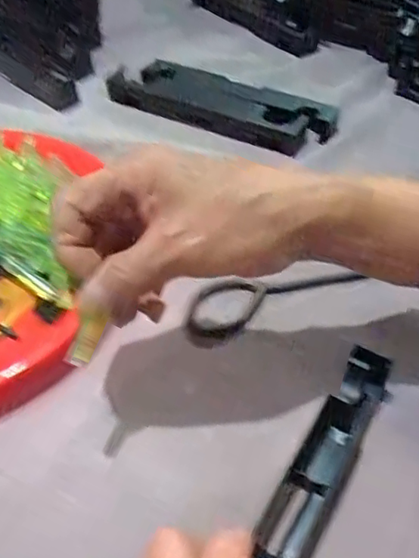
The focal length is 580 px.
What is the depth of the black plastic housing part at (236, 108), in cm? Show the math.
Edge pixels: (113, 73), (333, 135)
Actual span ≈ 20.9 cm
Apparent span = √((333 − 113)² + (135 − 73)²) = 229 px
Distance = focal length × actual span / apparent span = 580 × 20.9 / 229 = 52.9 cm
